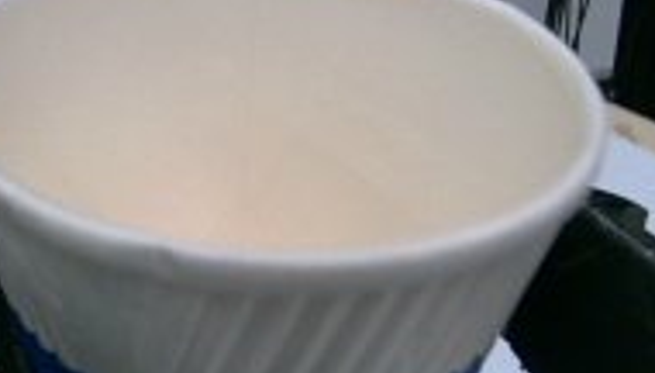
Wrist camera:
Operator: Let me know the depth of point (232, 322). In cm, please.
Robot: 7
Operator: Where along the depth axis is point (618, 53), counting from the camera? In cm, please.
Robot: 156
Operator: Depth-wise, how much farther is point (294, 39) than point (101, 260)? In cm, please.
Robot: 5
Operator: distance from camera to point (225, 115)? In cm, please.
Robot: 12
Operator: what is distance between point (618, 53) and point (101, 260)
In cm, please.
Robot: 162
